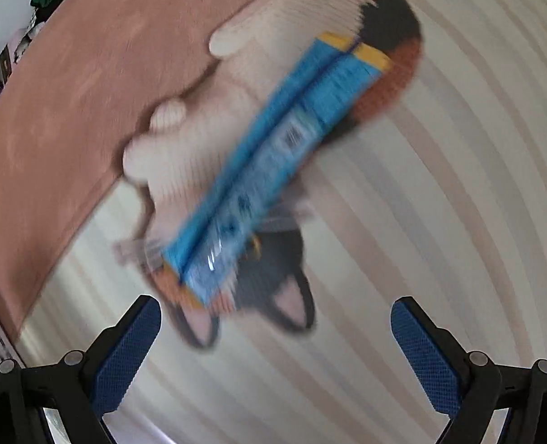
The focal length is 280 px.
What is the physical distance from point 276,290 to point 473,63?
0.684 ft

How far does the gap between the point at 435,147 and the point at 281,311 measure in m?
0.140

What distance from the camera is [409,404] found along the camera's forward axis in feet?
0.533

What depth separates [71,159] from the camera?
0.588 feet

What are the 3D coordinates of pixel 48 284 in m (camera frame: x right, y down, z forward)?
(-0.214, 0.061, 0.196)

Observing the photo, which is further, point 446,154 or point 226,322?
point 226,322

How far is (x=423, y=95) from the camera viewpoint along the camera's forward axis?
143 millimetres

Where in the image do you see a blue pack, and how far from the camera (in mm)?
(273,156), 139 mm

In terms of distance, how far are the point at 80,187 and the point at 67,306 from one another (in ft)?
0.366

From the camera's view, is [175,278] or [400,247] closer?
[400,247]

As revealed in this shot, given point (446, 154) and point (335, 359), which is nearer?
point (446, 154)

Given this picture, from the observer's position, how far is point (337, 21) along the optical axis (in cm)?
14.5

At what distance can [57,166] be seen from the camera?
182 mm

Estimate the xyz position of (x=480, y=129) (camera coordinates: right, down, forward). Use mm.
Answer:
(137, -61, 138)

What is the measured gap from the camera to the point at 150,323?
9.3 centimetres

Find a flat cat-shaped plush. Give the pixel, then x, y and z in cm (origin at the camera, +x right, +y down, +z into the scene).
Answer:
[232, 138], at (-2.5, -5.0, 16.1)

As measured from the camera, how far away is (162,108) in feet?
0.542

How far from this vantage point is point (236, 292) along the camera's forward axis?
169 mm

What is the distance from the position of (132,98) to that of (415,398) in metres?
0.308
